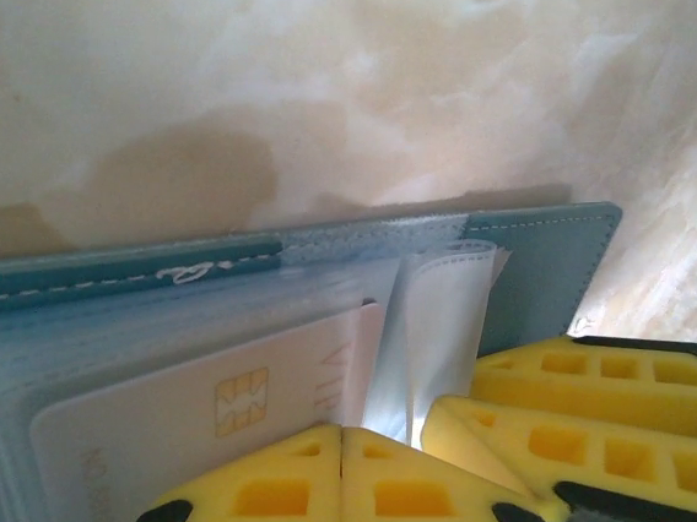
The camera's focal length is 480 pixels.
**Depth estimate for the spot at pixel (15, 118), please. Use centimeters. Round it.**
5

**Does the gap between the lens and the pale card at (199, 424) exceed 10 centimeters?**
No

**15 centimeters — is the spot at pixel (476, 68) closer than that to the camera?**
Yes

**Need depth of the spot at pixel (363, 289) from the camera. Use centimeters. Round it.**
8

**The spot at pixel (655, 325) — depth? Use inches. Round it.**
9

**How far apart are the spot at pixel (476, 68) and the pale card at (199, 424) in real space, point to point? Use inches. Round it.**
3

